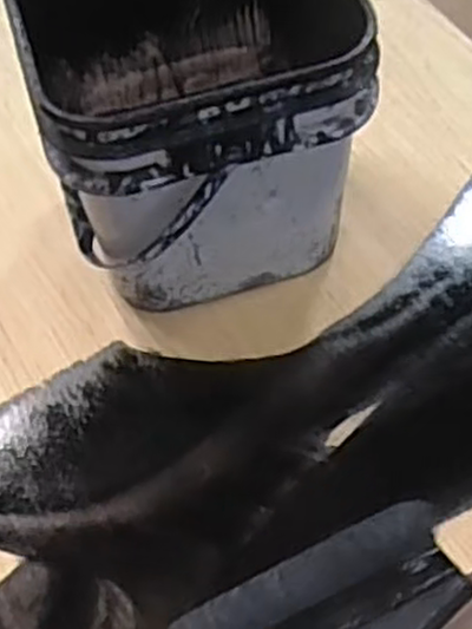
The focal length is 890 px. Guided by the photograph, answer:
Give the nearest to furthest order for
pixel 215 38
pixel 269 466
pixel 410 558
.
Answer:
1. pixel 410 558
2. pixel 269 466
3. pixel 215 38

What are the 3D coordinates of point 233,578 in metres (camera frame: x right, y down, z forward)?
(-0.002, 0.165, 0.543)

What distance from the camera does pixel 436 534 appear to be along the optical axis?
1.810 ft

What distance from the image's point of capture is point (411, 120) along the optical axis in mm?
744

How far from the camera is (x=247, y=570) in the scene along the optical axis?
1.788 feet

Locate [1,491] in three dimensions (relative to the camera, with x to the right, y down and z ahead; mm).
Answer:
(-155, 118, 584)

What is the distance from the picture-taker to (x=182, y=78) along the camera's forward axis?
2.341 ft

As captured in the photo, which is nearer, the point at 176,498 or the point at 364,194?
the point at 176,498

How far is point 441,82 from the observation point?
76.9 cm

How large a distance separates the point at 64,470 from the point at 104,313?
0.409ft

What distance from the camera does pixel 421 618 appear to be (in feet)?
1.616

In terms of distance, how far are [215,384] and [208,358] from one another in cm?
2.1

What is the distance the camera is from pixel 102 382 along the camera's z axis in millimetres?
627

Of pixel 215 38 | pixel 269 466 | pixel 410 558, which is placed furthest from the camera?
pixel 215 38

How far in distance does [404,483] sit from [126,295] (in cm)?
23.8

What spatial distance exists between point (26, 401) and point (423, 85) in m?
0.422

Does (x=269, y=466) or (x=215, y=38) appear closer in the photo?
(x=269, y=466)

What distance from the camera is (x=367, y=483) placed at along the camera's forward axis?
1.888ft

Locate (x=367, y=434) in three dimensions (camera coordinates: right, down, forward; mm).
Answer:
(89, 82, 595)

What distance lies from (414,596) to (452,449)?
0.386ft

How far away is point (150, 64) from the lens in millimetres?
698

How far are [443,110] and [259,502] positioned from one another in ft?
1.226

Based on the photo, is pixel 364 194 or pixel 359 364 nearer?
pixel 359 364
